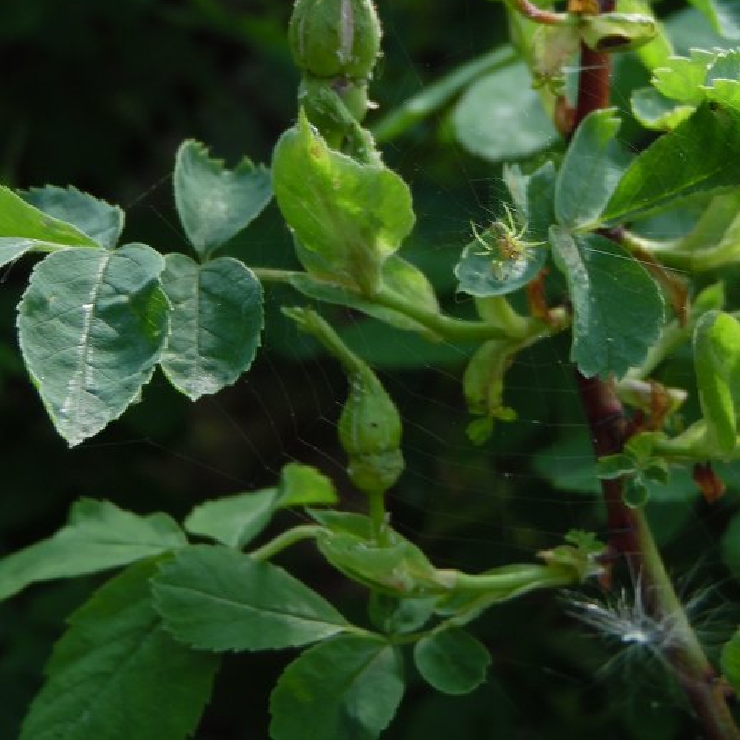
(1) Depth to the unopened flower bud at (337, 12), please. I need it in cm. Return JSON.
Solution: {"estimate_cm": 22.8}
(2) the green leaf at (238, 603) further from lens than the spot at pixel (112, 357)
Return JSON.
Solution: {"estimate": true}
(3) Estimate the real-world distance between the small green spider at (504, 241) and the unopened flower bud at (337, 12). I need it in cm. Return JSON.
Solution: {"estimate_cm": 3.1}
